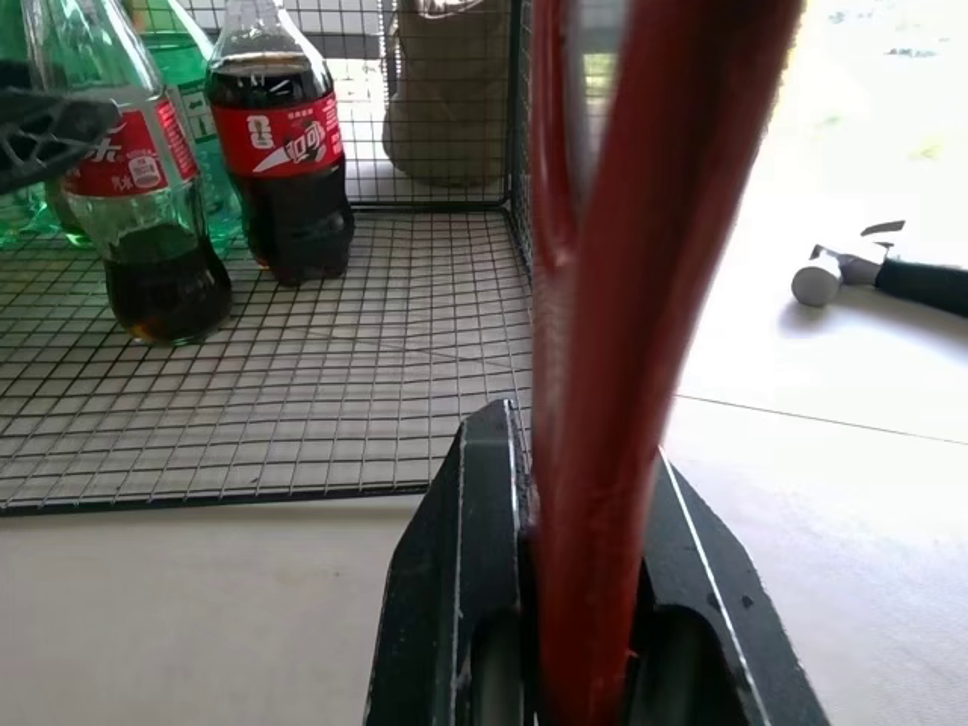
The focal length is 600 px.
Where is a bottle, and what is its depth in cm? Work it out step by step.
Position in the image: (269, 82)
Endpoints: (225, 154), (337, 123)
Span in the image = √((337 - 225)² + (154 - 123)²) = 116 px
True span ≈ 5.5 cm
Distance from the camera = focal length × true span / span in the image = 600 × 5.5 / 116 = 28.4 cm
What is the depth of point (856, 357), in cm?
29.1
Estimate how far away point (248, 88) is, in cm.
26.6
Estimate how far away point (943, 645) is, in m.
0.174
